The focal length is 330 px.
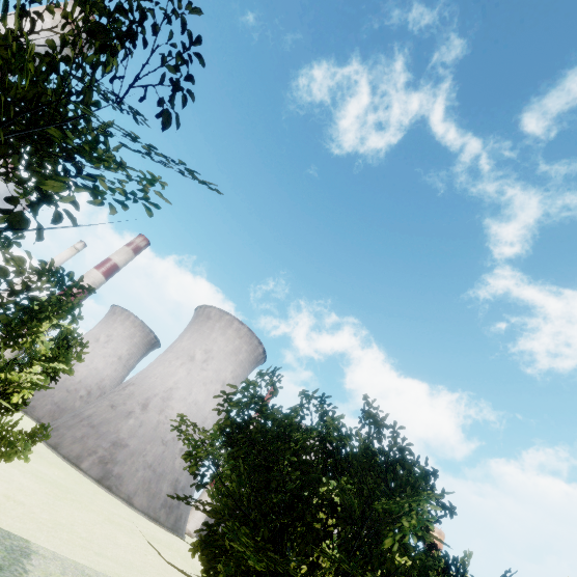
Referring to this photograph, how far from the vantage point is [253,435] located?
7.60 meters

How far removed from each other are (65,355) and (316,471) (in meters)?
8.15

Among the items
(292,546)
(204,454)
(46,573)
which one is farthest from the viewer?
(46,573)

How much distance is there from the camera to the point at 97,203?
3.65 metres

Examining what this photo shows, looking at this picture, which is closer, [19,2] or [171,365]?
[19,2]

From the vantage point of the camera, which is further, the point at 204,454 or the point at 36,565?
the point at 36,565

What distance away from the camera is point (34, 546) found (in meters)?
16.1

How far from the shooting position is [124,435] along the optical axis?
6199 cm

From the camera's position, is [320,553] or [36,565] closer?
[320,553]

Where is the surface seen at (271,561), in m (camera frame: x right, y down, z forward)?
(-0.35, 5.74, 6.62)

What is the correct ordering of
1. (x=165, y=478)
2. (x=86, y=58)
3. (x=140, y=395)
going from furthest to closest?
1. (x=140, y=395)
2. (x=165, y=478)
3. (x=86, y=58)

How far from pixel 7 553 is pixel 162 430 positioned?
186 feet

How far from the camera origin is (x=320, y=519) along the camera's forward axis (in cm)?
697

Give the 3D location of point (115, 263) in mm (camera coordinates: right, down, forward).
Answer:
(-33247, -4551, 64771)

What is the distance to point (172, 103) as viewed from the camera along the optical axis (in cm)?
429

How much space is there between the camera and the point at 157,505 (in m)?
58.6

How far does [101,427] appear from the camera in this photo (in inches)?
2454

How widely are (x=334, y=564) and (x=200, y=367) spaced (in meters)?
74.9

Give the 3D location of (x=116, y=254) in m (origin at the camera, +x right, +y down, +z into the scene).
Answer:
(-33.37, -6.21, 65.49)

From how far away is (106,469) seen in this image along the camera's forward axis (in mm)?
56492

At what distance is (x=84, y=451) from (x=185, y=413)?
19107mm

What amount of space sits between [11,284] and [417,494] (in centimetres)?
915

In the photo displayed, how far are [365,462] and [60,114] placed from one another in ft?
27.6
